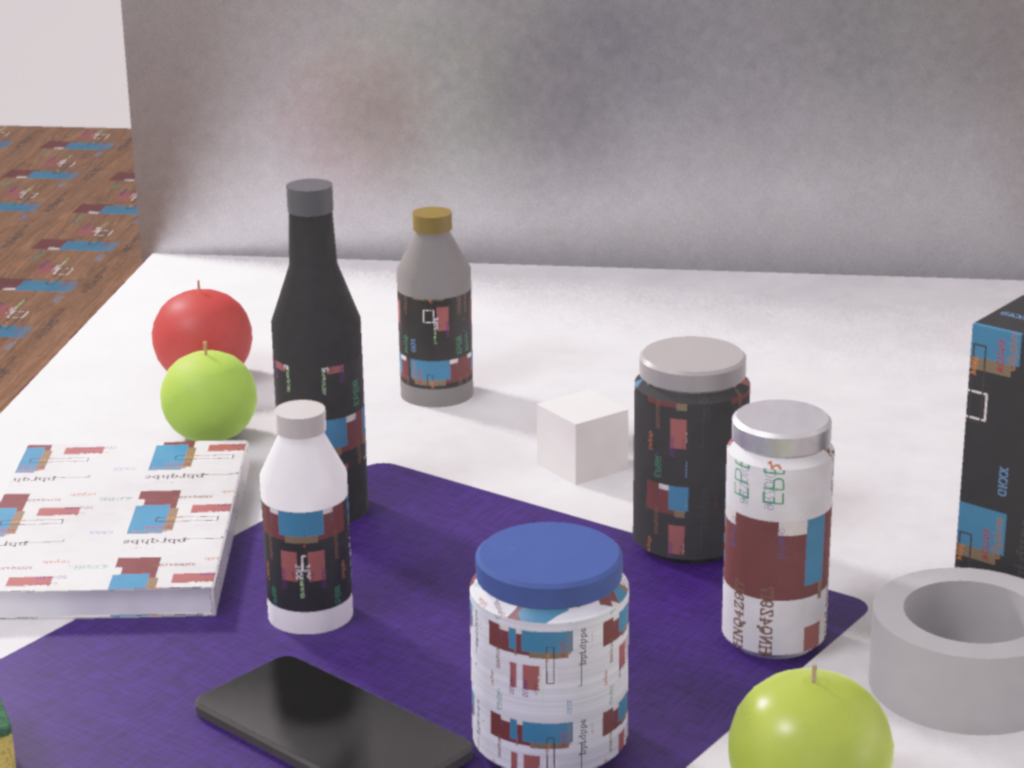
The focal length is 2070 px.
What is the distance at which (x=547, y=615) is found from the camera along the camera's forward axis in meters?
1.068

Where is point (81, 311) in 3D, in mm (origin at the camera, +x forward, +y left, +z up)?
(4448, 924, 156)

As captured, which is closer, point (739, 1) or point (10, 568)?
point (10, 568)

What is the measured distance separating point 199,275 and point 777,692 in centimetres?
99.1

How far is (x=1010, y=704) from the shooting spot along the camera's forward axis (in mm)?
1138

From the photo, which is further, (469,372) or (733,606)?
(469,372)

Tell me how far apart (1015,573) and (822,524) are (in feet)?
0.419

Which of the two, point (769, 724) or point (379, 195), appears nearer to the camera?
point (769, 724)

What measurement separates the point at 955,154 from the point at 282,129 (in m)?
0.608

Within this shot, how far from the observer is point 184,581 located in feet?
4.212

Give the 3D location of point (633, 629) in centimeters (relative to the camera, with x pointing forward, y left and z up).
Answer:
(126.1, -7.4, -14.9)

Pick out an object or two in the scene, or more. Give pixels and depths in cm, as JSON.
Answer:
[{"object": "jar", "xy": [778, 528], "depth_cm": 118.7}]

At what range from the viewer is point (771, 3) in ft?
5.914

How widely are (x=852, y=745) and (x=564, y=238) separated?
945 millimetres

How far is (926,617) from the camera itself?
1.216 m

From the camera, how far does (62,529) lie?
4.447 feet

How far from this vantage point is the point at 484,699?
1104 mm

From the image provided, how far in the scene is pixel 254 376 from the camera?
1.663 meters
